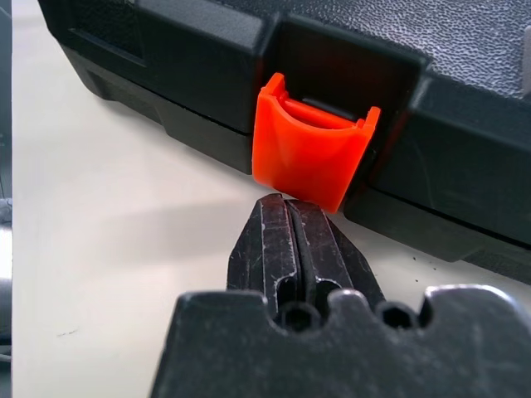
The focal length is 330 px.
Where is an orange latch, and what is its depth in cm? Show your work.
Pixel: (309, 149)
Endpoints: (255, 125), (358, 161)
Size in pixels = √((358 - 255)² + (161 - 125)²) = 109 px
Actual size ≈ 2.7 cm
Distance from the camera = focal length × actual size / size in pixels = 330 × 2.7 / 109 = 8.2 cm
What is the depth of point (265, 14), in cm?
7.9
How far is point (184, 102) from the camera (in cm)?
10.6
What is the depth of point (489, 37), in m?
0.079
